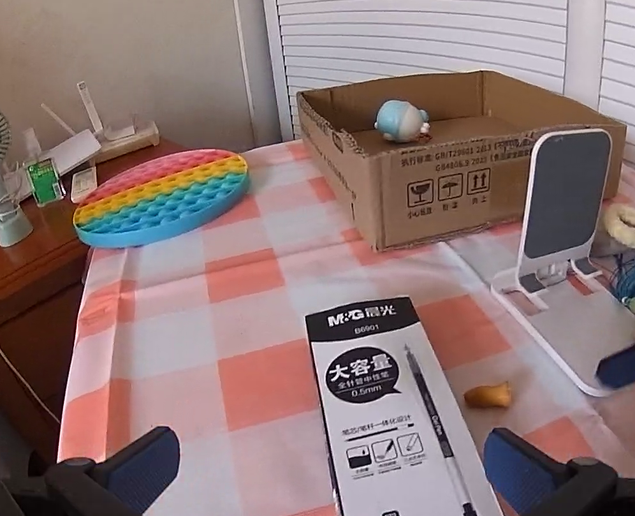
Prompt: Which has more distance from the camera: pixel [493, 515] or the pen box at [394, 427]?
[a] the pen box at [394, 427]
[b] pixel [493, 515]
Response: a

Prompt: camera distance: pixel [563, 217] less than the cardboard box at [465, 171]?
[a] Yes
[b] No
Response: a

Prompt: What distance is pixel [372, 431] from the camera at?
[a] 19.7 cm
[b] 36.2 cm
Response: a

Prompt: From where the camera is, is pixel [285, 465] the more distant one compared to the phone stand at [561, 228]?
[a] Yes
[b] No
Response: b

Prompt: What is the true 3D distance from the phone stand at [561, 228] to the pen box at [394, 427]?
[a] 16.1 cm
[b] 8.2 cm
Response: a

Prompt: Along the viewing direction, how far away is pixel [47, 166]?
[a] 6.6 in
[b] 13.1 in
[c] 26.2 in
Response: c

